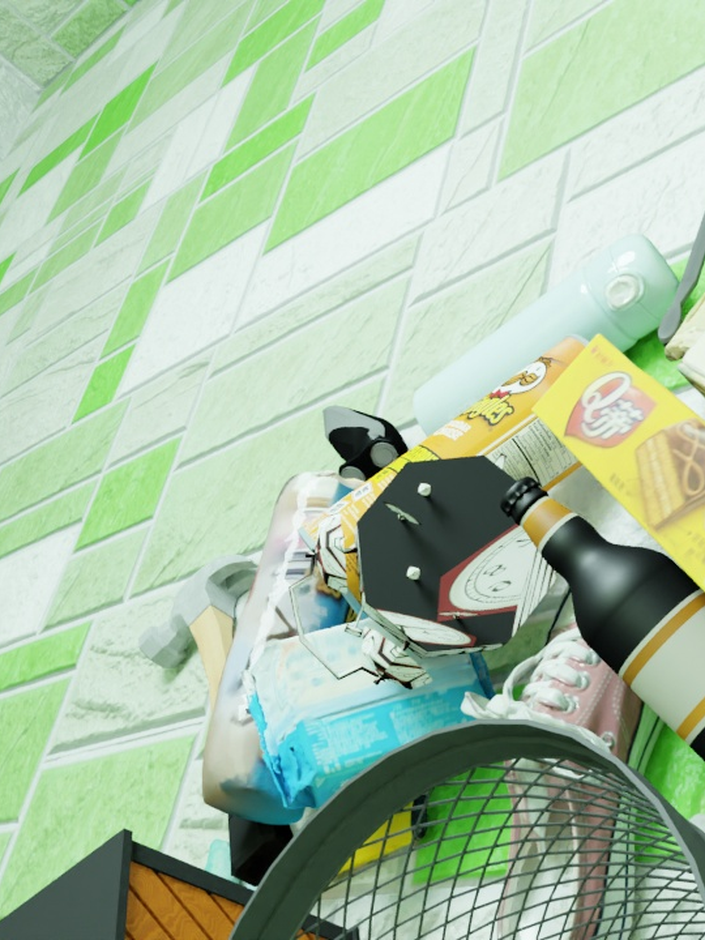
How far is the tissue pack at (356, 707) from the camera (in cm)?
70.8
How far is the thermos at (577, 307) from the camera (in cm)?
84.1
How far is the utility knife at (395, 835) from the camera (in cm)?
75.7
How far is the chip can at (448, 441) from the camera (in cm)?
75.9
